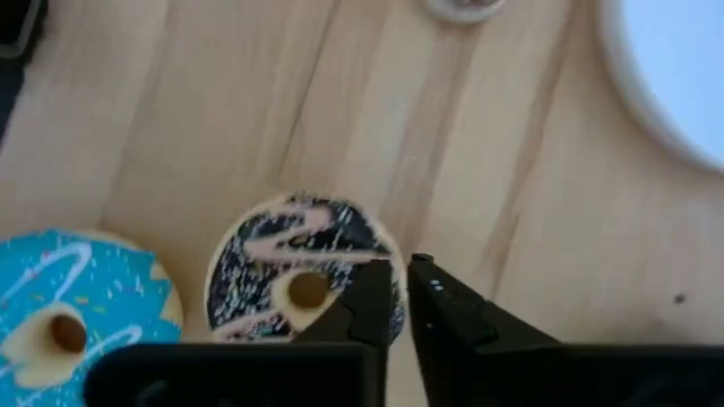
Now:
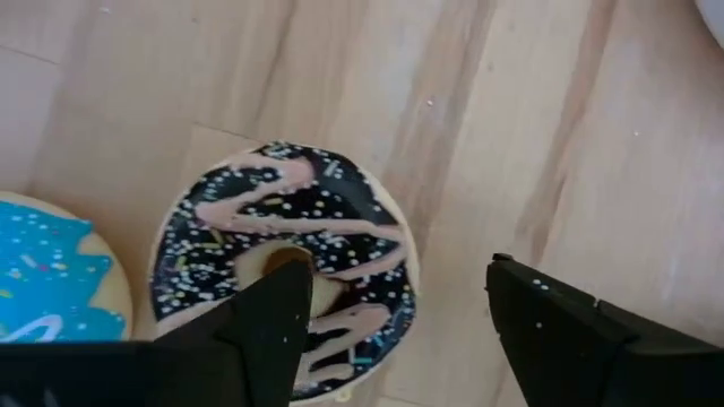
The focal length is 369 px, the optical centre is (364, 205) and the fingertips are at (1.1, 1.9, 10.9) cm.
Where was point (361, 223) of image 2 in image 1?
[364, 256]
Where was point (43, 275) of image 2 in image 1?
[129, 296]
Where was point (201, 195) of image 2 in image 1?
[247, 235]
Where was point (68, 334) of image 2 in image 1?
[146, 338]
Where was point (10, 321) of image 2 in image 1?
[106, 329]
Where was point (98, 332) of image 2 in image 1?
[166, 338]
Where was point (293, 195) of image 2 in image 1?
[314, 236]
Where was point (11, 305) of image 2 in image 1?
[107, 318]
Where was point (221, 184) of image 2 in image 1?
[261, 228]
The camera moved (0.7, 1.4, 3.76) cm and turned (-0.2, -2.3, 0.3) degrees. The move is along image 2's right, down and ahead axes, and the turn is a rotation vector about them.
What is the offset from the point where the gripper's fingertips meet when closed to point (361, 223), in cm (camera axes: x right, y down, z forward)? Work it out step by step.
Match in image 1: (364, 256)
Lens distortion: small
Without the rotation = (364, 256) rotated by (0.2, 2.3, -0.3) degrees = (379, 255)
Shift in y = 255 - 223 = 32 px
Pixels from centre = 255 - 205 = 50 px
Depth = (focal length * move down - pixels from centre * move ahead) / shift = (369 * 1.4 - 50 * 3.76) / 32 = (516.6 - 188) / 32 = 328.6 / 32 = 10.3 cm
Right of the camera = (x - centre x) * depth / focal length = (361 - 364) * 10.3 / 369 = -0.1 cm
Down from the camera = (y - centre y) * depth / focal length = (223 - 205) * 10.3 / 369 = 0.5 cm
Offset = (right, down, depth) - fingertips = (-0.1, 0.5, 10.3) - (1.1, 1.9, 10.9) = (-1.2, -1.4, -0.6) cm
Would closing now pinch that exact spot? maybe
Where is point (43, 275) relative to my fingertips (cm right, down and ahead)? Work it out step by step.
Match in image 1: (129, 296)
Lens distortion: small
Without the rotation = (129, 296) rotated by (0.2, 2.3, -0.3) degrees = (150, 294)
Shift in x = 150 - 43 = 107 px
Pixels from centre = 150 - 364 = -214 px
Depth = (focal length * move right - pixels from centre * move ahead) / shift = (369 * 0.7 - (-214) * 3.76) / 107 = (258.3 - (-804.64)) / 107 = 1062.94 / 107 = 9.9 cm
Right of the camera = (x - centre x) * depth / focal length = (43 - 364) * 9.9 / 369 = -8.6 cm
Down from the camera = (y - centre y) * depth / focal length = (275 - 205) * 9.9 / 369 = 1.9 cm
Offset = (right, down, depth) - fingertips = (-8.6, 1.9, 9.9) - (1.1, 1.9, 10.9) = (-9.7, 0.0, -1.0) cm
Would closing now pinch that exact spot? no
